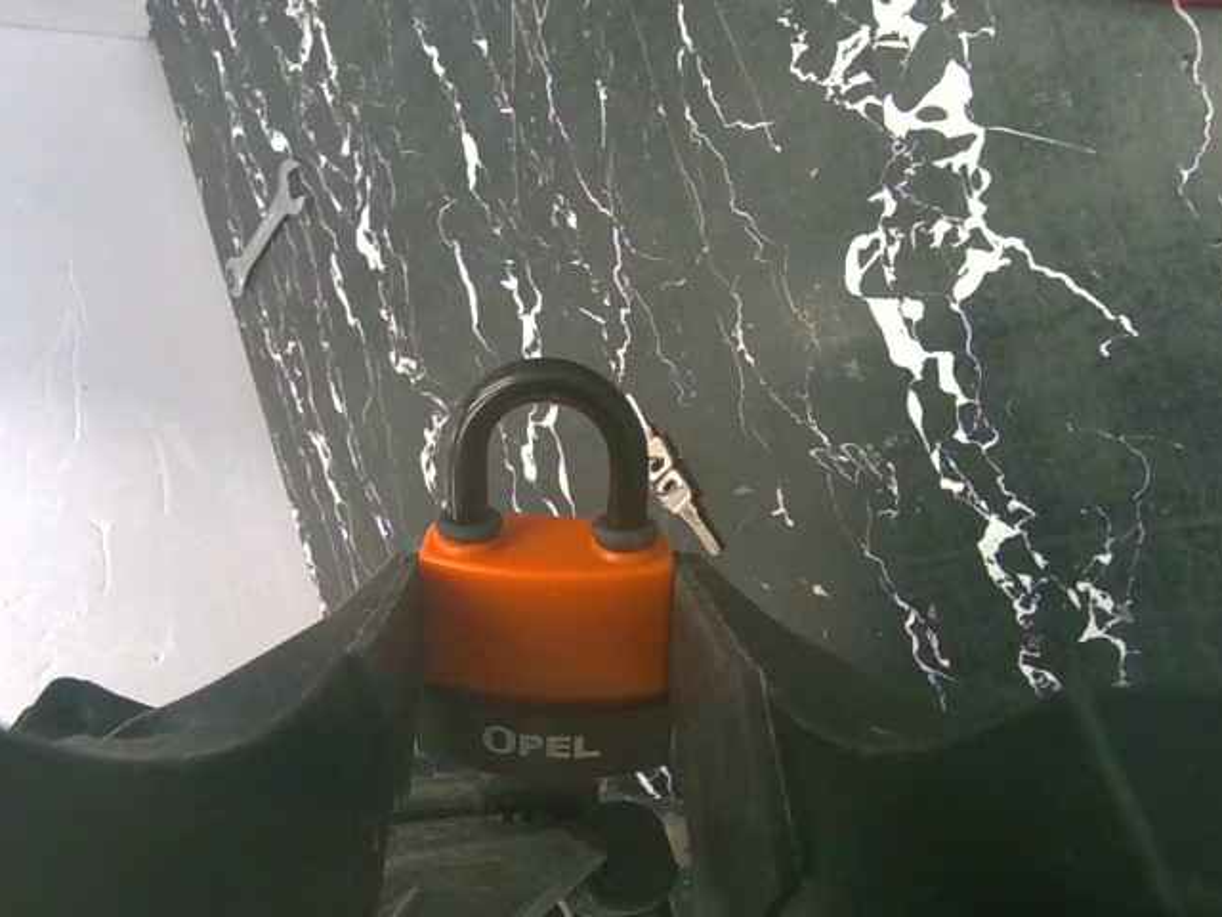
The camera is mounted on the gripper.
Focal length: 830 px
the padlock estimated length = 6.8 centimetres
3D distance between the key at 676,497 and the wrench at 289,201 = 39.2 centimetres
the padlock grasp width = 4.0 centimetres
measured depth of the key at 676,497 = 36.5 centimetres
